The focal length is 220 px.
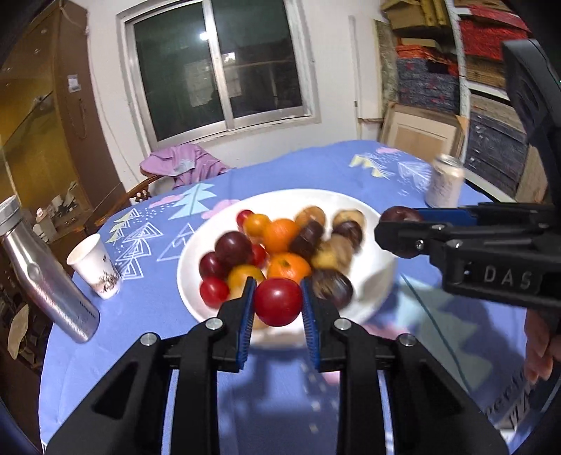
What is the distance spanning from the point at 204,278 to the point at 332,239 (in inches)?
5.66

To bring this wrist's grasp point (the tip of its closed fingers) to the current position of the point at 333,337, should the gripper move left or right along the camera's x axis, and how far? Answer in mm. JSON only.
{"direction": "right", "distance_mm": 21}

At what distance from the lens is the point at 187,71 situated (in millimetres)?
1015

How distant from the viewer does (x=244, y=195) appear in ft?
1.388

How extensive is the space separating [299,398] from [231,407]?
0.193 feet

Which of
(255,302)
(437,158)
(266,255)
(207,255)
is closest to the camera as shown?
(255,302)

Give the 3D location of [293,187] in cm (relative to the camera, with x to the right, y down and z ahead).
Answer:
(3.2, -8.6, 42.1)

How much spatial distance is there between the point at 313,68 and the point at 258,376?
59.59 inches

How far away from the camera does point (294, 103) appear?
1.305 metres

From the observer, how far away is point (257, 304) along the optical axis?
104mm

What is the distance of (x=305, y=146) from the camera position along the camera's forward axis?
136.2 cm

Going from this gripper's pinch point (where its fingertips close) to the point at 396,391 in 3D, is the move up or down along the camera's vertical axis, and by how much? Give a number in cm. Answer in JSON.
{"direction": "down", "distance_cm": 1.8}

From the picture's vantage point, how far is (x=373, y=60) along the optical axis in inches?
40.81

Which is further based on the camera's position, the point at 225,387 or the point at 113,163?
the point at 113,163

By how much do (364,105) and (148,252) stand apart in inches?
61.30

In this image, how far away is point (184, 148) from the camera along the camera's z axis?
0.944 metres

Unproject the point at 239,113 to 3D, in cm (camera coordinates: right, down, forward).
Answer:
(-24.8, -76.9, 125.7)

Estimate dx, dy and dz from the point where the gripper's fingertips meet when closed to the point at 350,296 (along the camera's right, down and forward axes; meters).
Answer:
(0.065, 0.025, 0.048)

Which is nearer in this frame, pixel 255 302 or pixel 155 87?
pixel 255 302

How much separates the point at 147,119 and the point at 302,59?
1.100 metres

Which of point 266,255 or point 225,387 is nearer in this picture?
point 225,387

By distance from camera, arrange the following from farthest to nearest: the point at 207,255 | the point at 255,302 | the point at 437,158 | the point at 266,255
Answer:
the point at 437,158, the point at 266,255, the point at 207,255, the point at 255,302

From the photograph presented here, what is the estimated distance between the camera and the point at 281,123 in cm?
128.4

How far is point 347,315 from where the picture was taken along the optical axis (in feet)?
0.557

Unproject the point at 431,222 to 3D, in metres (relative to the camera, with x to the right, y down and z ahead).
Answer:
(0.081, -0.004, 0.092)

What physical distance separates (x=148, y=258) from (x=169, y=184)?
1.012 metres

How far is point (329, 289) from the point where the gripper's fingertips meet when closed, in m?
0.069
